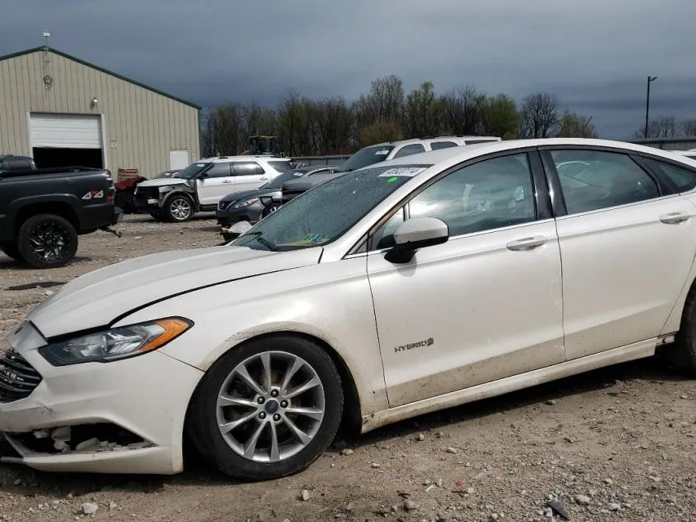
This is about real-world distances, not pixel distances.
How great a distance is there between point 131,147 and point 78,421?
122ft

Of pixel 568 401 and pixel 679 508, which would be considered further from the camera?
pixel 568 401

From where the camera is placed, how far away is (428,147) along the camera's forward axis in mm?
16444

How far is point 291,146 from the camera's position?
6964cm

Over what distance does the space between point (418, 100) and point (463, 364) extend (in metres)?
60.1

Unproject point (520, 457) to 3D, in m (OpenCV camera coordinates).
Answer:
(0.89, 1.02, 4.19)

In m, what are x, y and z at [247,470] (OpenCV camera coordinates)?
(-0.49, 1.01, 3.95)

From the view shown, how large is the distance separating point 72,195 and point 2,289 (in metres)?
2.78

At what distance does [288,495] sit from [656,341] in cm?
264

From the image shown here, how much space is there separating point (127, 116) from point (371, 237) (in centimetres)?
3696

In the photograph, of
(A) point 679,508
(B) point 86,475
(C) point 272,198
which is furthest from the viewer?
(C) point 272,198

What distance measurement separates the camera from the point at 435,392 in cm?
437

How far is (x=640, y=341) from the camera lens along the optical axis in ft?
16.5

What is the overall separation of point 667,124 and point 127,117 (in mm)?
42352

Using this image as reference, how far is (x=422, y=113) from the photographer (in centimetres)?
6260

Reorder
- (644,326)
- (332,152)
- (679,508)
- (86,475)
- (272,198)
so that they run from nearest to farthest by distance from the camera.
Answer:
(679,508), (86,475), (644,326), (272,198), (332,152)

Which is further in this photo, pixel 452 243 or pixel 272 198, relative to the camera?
pixel 272 198

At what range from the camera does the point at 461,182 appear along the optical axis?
4709mm

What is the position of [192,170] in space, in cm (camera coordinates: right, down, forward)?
(-462, -268, 2498)

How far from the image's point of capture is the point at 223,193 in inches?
957

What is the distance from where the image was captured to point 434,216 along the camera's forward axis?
4.56 m

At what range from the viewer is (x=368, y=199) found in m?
4.70
